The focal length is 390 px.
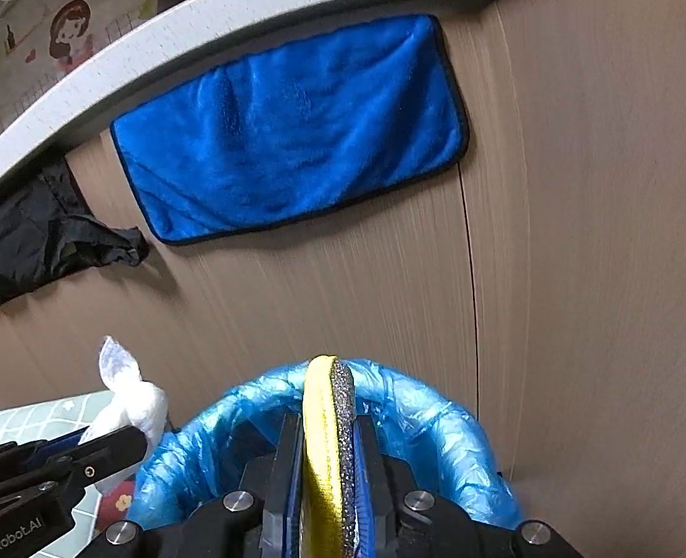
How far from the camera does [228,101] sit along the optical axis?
33.0 centimetres

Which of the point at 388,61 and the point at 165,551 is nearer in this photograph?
the point at 165,551

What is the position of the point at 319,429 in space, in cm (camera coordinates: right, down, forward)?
(-0.6, 4.3, 10.4)

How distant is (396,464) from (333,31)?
1.128ft

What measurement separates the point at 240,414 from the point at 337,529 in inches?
8.39

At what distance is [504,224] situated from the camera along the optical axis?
370 mm

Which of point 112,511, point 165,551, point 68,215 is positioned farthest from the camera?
point 68,215

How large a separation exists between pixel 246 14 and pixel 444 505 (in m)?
0.37

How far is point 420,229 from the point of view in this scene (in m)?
0.39

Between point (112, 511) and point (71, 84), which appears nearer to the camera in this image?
point (112, 511)

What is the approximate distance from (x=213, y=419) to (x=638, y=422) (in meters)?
0.28

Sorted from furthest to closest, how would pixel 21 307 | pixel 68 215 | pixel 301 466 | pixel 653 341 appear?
pixel 21 307
pixel 68 215
pixel 653 341
pixel 301 466

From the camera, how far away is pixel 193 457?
24.4 cm

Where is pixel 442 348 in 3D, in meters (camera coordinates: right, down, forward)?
(0.122, 0.083, 0.454)

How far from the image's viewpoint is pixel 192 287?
44.7 cm

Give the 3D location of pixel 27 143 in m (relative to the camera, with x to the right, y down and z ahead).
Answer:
(-0.392, -0.189, 0.346)

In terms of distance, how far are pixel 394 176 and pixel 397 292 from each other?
13.1 cm

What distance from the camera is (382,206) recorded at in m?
0.38

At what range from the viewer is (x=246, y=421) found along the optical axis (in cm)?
28.0

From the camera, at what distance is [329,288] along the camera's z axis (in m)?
0.43

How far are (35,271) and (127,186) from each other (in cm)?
24.3

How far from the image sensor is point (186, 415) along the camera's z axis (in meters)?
0.57

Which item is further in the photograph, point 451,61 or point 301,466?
point 451,61
